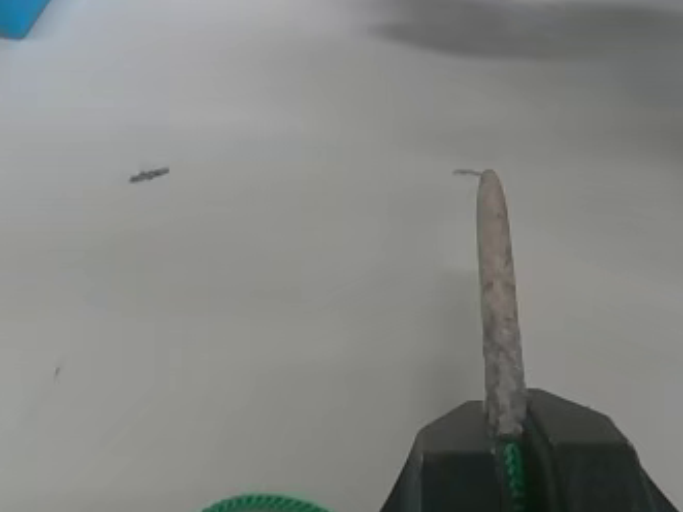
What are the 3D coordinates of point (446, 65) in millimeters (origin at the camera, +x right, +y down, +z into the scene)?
(25, -44, 193)

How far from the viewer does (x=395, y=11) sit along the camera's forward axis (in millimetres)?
209

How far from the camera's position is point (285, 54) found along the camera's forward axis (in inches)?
7.84

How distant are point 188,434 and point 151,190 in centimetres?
5.9

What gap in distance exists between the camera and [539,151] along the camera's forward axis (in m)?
0.171

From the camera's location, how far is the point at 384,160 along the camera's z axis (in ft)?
0.566

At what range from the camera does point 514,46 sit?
0.197 meters

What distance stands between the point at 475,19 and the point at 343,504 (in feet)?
0.433

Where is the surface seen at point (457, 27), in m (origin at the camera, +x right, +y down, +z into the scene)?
(0.028, -0.055, 0.203)

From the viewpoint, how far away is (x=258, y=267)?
0.507ft

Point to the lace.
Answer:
(496, 298)

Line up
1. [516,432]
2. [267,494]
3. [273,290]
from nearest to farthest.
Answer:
1. [516,432]
2. [267,494]
3. [273,290]

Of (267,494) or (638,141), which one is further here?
(638,141)

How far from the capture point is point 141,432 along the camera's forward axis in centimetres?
13.2

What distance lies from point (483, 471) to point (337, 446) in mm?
55

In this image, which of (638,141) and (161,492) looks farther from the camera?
(638,141)

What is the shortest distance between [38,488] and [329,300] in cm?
5.6

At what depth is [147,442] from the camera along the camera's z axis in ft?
0.428
